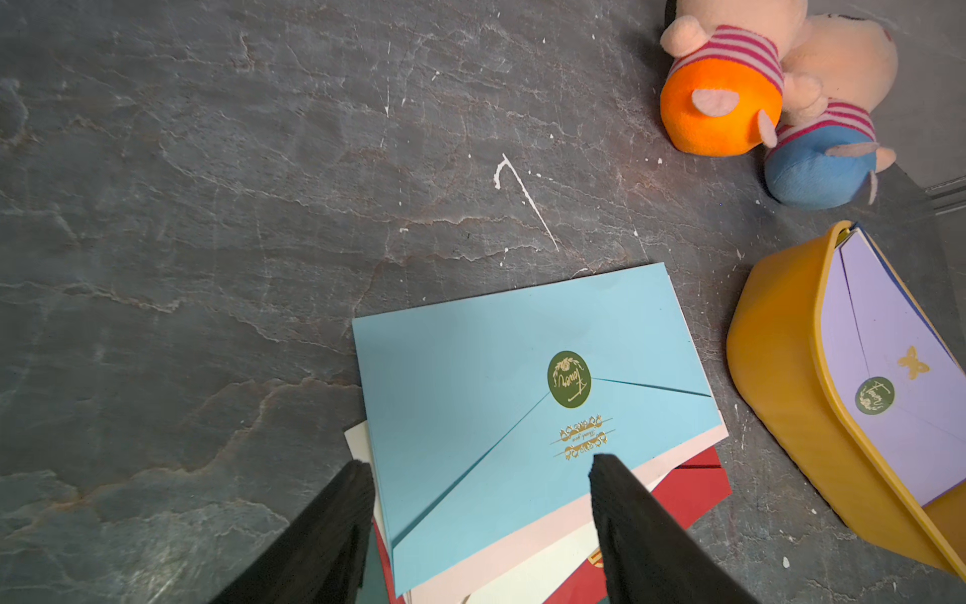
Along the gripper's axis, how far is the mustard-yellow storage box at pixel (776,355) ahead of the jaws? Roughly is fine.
5 inches
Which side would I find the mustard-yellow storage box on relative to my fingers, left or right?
right
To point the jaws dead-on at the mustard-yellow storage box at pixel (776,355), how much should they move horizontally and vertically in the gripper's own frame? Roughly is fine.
right by 8 inches, down by 2 inches
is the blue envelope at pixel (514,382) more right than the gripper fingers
yes
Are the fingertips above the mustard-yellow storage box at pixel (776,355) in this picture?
no
